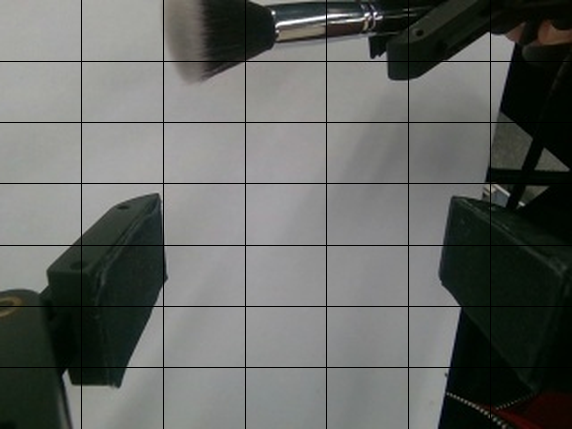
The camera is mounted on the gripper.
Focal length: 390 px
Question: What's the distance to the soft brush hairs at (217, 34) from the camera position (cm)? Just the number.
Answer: 10.6

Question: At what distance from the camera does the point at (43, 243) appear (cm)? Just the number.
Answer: 16.6

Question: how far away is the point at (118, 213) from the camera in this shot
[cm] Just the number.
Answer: 8.6

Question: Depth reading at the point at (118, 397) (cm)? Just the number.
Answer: 15.4

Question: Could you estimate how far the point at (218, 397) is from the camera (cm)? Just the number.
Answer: 17.0

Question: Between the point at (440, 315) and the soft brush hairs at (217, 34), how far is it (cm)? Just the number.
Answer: 20.5

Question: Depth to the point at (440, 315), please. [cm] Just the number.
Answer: 23.8

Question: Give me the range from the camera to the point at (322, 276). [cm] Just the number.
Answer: 21.7

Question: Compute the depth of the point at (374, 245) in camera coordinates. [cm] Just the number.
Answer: 24.0

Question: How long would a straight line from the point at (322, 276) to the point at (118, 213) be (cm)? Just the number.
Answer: 14.7

